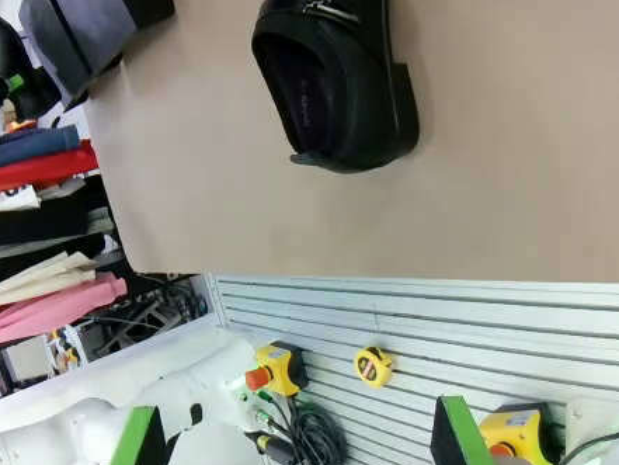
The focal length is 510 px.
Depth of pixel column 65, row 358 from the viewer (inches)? It's about 130.1in away.
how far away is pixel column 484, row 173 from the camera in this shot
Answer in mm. It's roughly 364mm from the lens.
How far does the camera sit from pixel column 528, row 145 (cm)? Looks like 33.0cm.
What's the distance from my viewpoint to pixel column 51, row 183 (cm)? Roughly 177.6cm.
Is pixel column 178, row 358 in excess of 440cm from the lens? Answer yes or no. No.
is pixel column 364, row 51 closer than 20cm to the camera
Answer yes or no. No.
